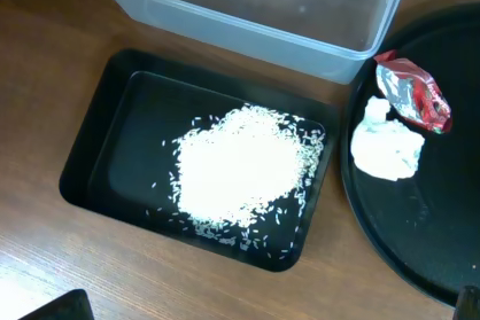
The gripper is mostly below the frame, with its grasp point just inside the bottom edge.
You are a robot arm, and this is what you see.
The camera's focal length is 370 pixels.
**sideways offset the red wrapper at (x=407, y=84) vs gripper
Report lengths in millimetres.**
143 millimetres right

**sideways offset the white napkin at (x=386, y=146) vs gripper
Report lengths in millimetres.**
118 millimetres right

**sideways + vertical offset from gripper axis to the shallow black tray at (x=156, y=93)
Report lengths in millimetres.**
144 millimetres left / 36 millimetres down

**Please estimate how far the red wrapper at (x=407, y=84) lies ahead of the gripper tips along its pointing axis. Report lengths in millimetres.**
around 340 millimetres

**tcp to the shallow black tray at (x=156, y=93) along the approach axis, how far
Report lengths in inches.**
around 14.8 inches

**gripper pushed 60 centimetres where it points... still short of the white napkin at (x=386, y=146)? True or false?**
false

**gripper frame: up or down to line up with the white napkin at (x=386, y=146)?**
down

